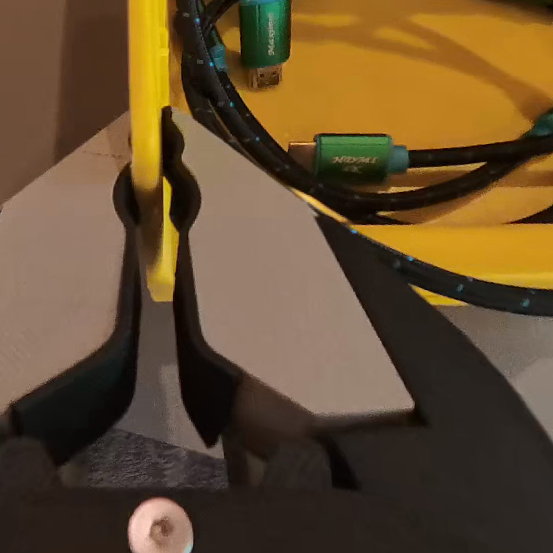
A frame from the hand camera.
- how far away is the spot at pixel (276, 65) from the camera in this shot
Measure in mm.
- 196 mm.
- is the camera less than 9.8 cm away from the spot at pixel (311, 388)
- Yes.
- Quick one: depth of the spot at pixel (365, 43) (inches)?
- 8.8 in.
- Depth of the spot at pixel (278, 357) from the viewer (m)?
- 0.076 m.
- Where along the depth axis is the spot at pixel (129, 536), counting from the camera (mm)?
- 54 mm.
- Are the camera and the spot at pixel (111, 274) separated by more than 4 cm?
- Yes.
